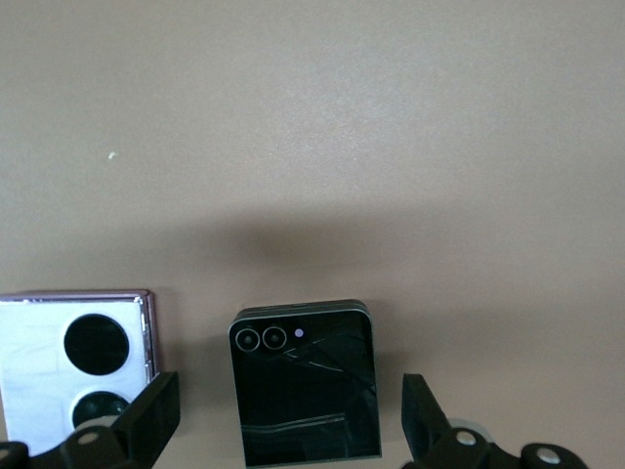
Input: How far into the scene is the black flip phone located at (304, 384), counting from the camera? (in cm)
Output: 19.0
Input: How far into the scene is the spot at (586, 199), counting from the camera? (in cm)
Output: 19.0
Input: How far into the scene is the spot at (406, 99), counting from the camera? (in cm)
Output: 18.3
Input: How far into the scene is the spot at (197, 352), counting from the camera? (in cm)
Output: 20.3
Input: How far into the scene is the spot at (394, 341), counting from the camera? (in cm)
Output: 20.2
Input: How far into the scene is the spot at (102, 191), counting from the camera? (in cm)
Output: 18.9
